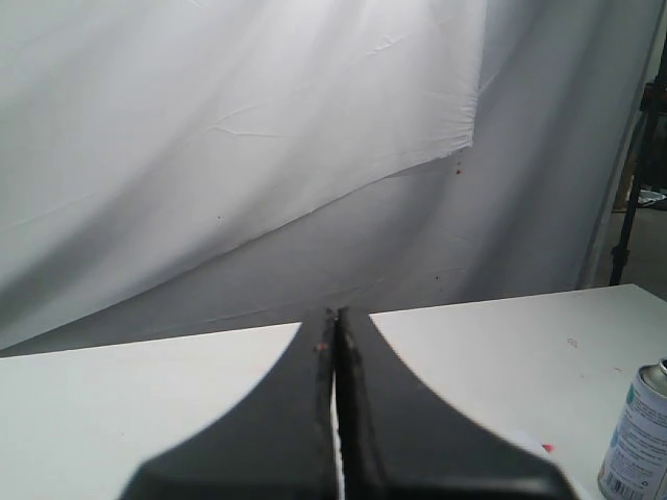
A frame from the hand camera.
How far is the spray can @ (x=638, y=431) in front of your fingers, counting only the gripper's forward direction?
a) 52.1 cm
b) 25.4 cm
b)
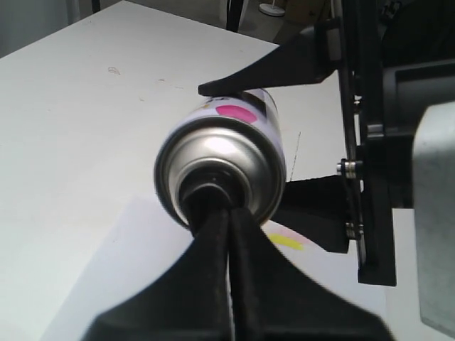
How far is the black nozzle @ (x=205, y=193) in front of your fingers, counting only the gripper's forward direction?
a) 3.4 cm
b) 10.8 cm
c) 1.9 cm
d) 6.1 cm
c)
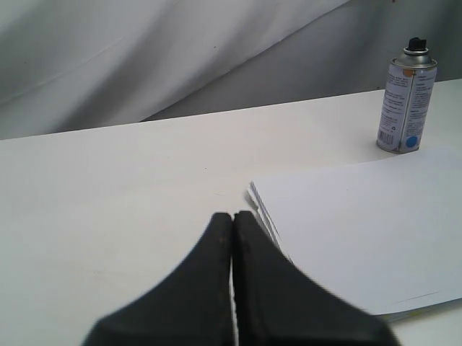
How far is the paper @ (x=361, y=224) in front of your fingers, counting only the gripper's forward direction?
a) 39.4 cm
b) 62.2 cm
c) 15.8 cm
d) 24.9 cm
d)
